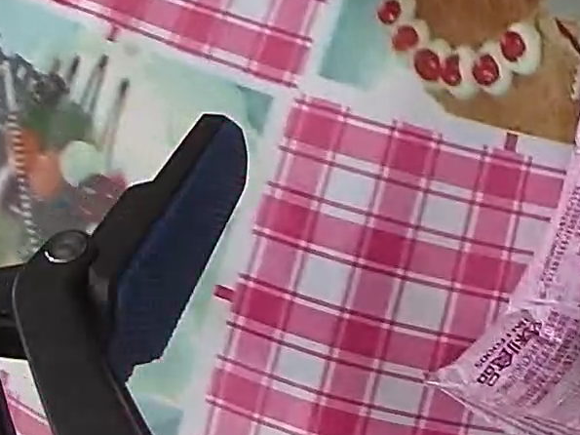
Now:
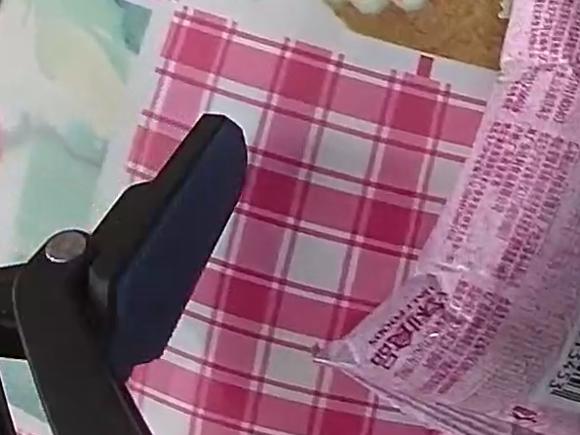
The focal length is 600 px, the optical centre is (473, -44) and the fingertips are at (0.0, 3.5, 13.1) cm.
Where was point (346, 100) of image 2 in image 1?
[446, 171]
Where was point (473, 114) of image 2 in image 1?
[554, 180]
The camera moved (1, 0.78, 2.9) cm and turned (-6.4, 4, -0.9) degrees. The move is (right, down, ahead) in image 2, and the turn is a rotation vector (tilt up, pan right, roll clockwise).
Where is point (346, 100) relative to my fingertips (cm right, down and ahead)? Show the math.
In image 1: (446, 171)
Lens distortion: small
Without the rotation = (446, 171) rotated by (6.4, -4, 0.9) degrees = (403, 98)
Parallax in x = 403 − 346 = 57 px
Pixels from centre = 403 − 473 = -70 px
Depth = (focal length × move right − pixels from centre × move ahead) ÷ parallax = (600 × 1 − (-70) × 2.9) ÷ 57 = (600 − (-203)) ÷ 57 = 803 ÷ 57 = 14.1 cm
Right of the camera ≈ -3.1 cm
Down from the camera ≈ 3.5 cm
From the fingertips = (right, down, depth) − fingertips = (-3.1, 3.5, 14.1) − (0.0, 3.5, 13.1) = (-3.1, 0.0, 1.0) cm
Between the fingers? maybe
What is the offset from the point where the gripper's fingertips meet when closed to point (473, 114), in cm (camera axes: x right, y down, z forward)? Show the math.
In image 1: (554, 180)
Lens distortion: too large to triangulate
Depth by eye ≈ 13.9 cm
Right of the camera = (x − centre x) × depth ÷ focal length = (473 − 473) × 13.9 ÷ 600 = 0.0 cm
Down from the camera = (y − centre y) × depth ÷ focal length = (114 − (-44)) × 13.9 ÷ 600 = 3.7 cm
From the fingertips = (right, down, depth) − fingertips = (0.0, 3.7, 13.9) − (0.0, 3.5, 13.1) = (0.0, 0.2, 0.8) cm
Between the fingers? maybe
